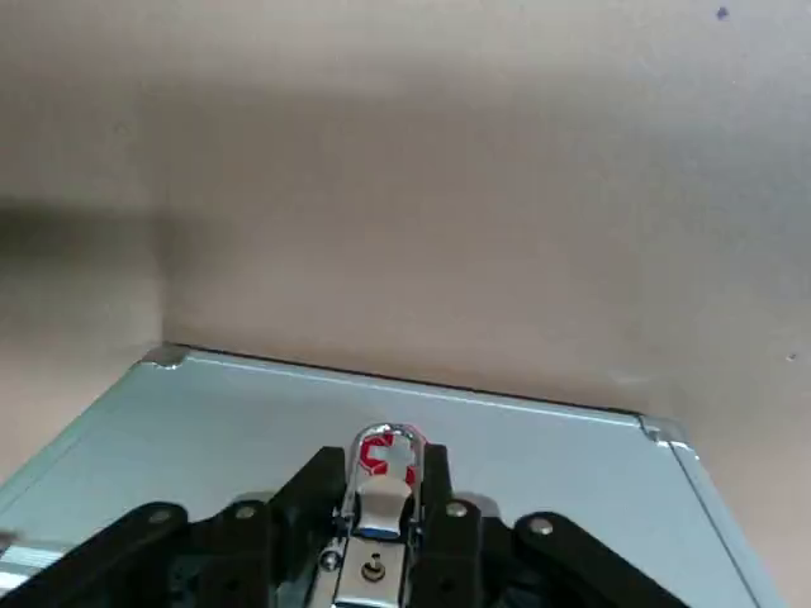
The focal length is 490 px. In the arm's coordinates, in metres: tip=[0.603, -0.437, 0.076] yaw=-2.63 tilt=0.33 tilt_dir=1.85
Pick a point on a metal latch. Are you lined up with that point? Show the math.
Metal latch: pixel (376, 507)
Spot straight below the gripper: (381, 470)
Error right in the image ≈ 0.001 m
Error up in the image ≈ 0.002 m
Image right, in the arm's axes = (cos(yaw), sin(yaw)) = (cos(-2.63), sin(-2.63)) = (-0.872, -0.490)
Image up, in the arm's axes = (-sin(yaw), cos(yaw)) = (0.490, -0.872)
Move = error right × image right + error up × image up = 0.001 × (-0.872, -0.490) + 0.002 × (0.490, -0.872) = (0.000, -0.002) m
Goal = tip + move = (0.603, -0.437) + (0.000, -0.002) = (0.603, -0.439) m
Length of the move = √(0.000² + (-0.002)²) = 0.002 m
Lined up (within 0.02 m)? 0.002 < 0.02, so yes
